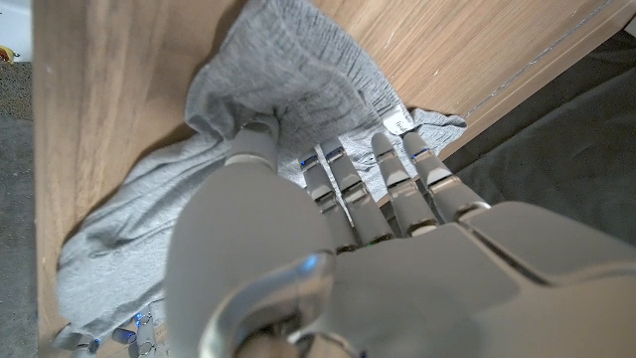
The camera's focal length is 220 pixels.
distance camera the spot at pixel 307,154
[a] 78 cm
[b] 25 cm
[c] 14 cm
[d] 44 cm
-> c
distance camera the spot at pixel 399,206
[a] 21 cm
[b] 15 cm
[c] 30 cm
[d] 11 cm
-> d
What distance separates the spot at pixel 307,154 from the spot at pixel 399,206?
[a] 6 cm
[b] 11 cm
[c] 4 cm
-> a
